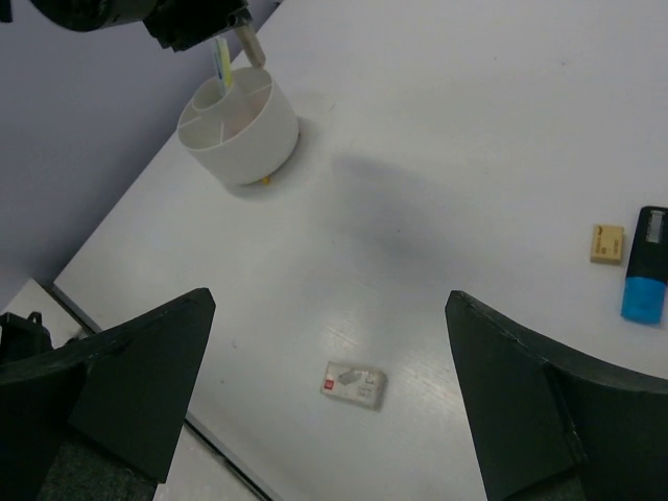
**Estimate depth: the spot at pixel (367, 123). A rough figure will do.**
~0.55 metres.

**I'm trying to figure out if the spot at pixel (55, 30) or the spot at pixel (156, 93) is closer to the camera. Which?**
The spot at pixel (55, 30).

**Find the depth of the spot at pixel (401, 208). A rough figure will do.**
~0.46 metres.

